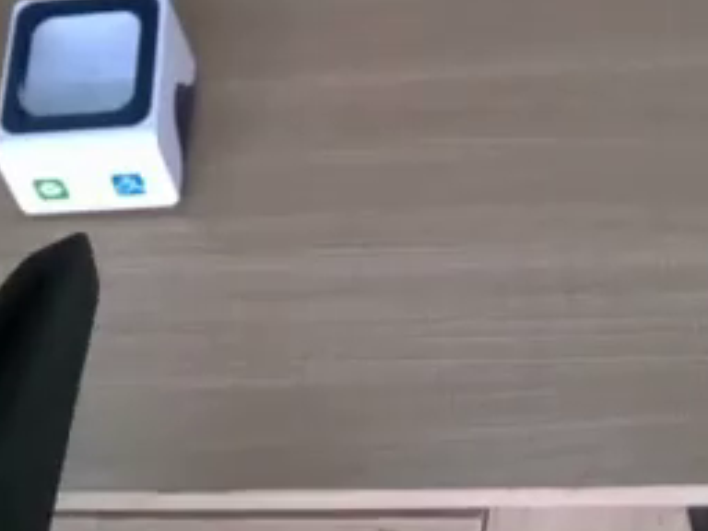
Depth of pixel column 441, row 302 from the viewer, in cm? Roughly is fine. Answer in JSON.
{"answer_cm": 46}
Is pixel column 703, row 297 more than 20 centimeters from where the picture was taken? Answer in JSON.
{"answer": true}
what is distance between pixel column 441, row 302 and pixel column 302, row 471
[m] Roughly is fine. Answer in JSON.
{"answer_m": 0.11}
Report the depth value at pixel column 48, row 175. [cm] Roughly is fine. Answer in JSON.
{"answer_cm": 49}
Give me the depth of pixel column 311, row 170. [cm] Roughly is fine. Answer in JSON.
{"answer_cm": 51}
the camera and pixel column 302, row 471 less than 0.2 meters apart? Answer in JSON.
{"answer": false}
